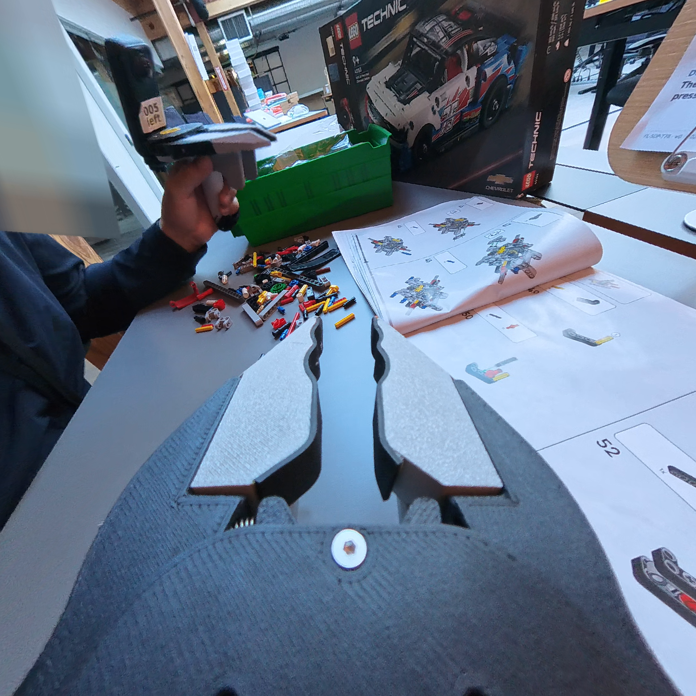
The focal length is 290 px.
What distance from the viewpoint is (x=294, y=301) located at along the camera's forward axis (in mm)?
355

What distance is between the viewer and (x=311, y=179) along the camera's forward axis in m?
0.465

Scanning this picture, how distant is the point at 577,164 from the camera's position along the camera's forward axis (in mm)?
437

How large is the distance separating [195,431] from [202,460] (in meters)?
0.011

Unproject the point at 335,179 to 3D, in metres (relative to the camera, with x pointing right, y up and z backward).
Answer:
(-0.020, 0.271, -0.469)

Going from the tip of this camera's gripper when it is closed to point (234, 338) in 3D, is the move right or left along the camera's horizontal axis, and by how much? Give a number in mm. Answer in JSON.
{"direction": "left", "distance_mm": 127}

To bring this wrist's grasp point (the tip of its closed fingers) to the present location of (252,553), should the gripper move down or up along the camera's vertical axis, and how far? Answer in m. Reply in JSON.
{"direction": "down", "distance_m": 0.048}

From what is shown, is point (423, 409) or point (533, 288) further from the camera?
point (533, 288)

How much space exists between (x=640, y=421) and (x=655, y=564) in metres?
0.070

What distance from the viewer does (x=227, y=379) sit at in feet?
0.910

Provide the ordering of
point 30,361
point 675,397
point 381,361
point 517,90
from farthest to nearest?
point 517,90
point 30,361
point 675,397
point 381,361

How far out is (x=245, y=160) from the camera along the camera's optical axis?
0.374 meters

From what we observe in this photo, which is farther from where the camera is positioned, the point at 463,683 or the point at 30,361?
the point at 30,361

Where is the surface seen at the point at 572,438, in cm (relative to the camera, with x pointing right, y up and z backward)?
(12.3, -4.9, -15.9)

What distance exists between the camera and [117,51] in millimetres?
299

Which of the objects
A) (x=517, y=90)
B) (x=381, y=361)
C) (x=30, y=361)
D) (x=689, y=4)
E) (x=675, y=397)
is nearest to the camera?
(x=381, y=361)

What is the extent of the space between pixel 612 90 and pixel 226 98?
5319 millimetres

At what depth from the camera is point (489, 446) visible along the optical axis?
7.3 cm

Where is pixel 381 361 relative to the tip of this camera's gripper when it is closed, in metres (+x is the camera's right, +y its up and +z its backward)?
(0.013, -0.019, 0.046)

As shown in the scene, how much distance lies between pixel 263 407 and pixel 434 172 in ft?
1.842

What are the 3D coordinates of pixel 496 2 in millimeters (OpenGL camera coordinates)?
(159, 370, -313)

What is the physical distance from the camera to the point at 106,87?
13.220 feet

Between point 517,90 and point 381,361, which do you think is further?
point 517,90

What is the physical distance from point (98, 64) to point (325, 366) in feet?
22.146

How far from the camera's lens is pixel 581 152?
1.537 ft

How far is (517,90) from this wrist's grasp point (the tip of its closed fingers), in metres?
0.388

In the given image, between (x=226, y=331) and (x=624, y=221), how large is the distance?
17.48 inches
